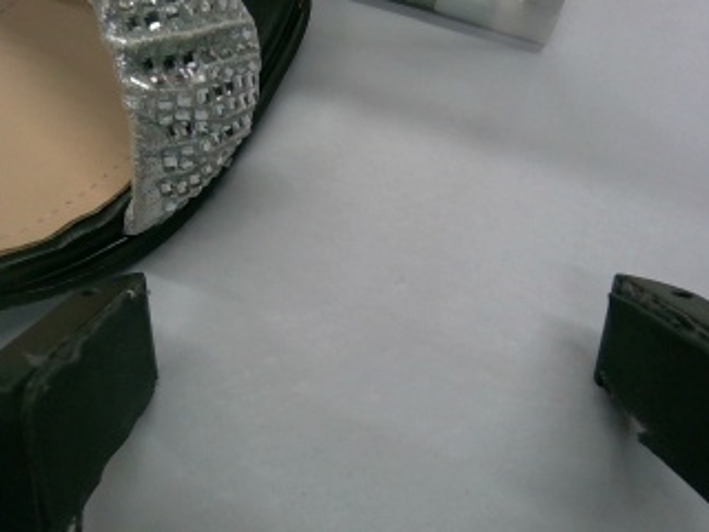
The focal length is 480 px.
Comparing how far the spot at pixel (193, 34) and the spot at pixel (371, 313) are from the camera, the nearer is the spot at pixel (193, 34).
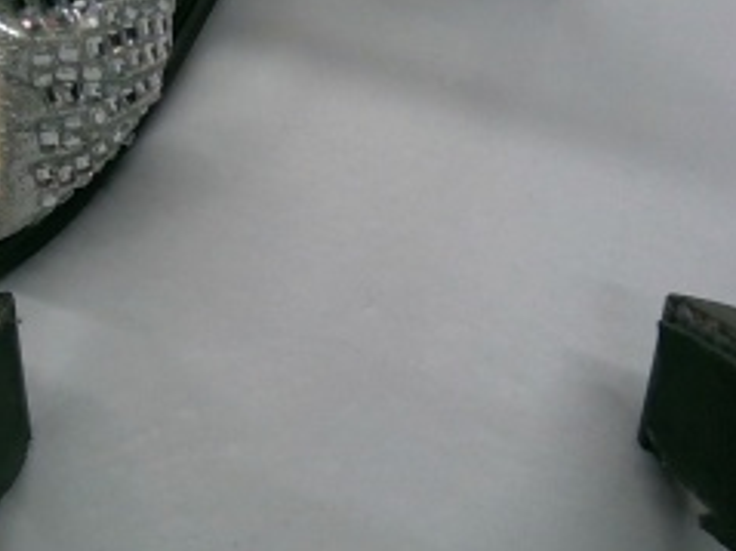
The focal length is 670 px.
Comparing how far the spot at pixel (734, 518) and the spot at pixel (429, 133) are from the camera, the nearer is the spot at pixel (734, 518).
